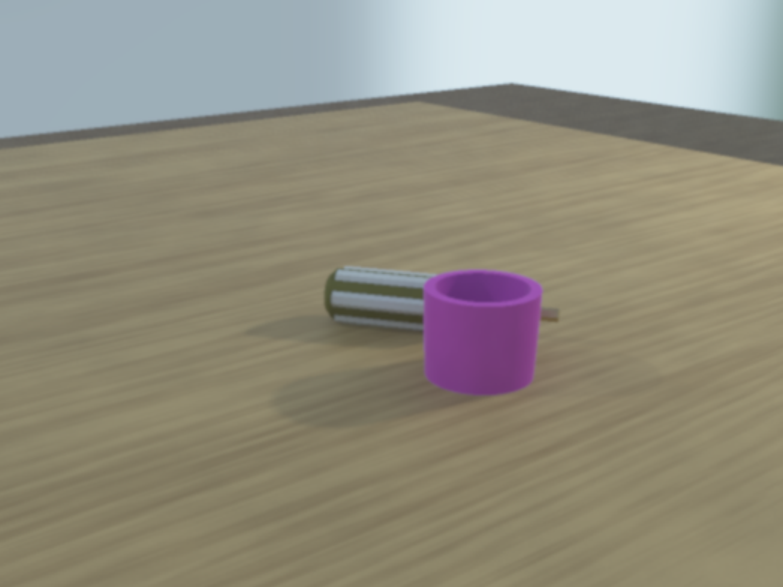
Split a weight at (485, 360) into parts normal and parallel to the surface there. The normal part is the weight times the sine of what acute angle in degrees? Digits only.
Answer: 2
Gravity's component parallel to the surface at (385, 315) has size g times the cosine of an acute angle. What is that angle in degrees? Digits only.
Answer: 23
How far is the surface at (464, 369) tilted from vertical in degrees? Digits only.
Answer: 2
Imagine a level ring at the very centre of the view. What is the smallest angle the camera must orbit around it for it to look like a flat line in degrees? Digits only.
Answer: 18
